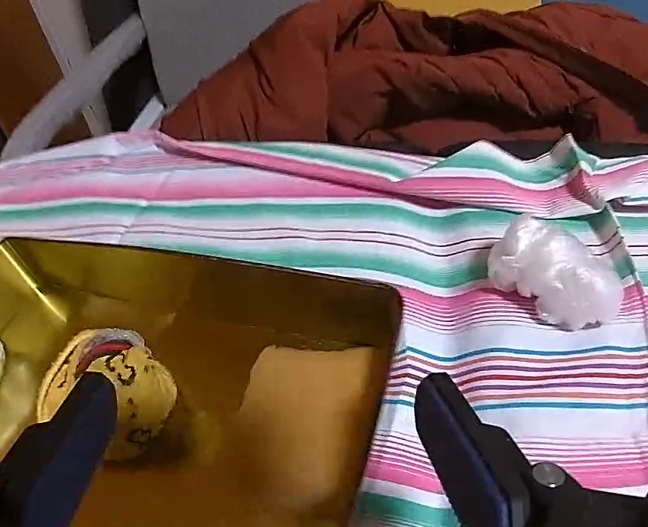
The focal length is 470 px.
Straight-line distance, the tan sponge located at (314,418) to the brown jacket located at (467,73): 345 mm.
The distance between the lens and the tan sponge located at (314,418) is 172 mm.
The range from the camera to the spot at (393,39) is 471 mm.
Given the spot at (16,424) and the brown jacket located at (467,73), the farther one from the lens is the brown jacket located at (467,73).
